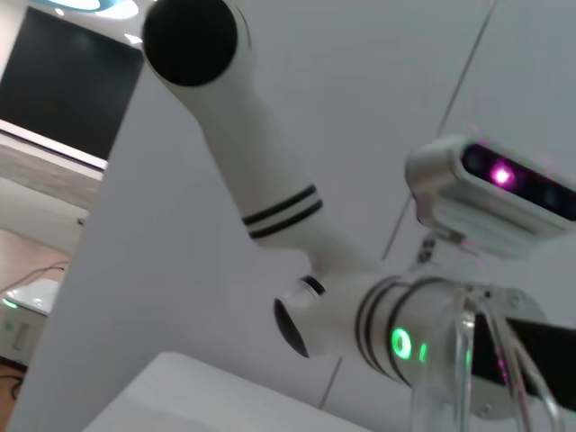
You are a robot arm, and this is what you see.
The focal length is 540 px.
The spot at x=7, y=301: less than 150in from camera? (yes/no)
Yes.

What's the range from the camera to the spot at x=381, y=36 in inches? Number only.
26.2

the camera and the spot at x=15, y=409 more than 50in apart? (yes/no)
No.

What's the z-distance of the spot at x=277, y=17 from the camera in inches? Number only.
26.3

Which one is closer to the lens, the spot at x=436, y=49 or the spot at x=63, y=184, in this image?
spot at x=436, y=49

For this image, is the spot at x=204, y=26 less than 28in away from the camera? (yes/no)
Yes.

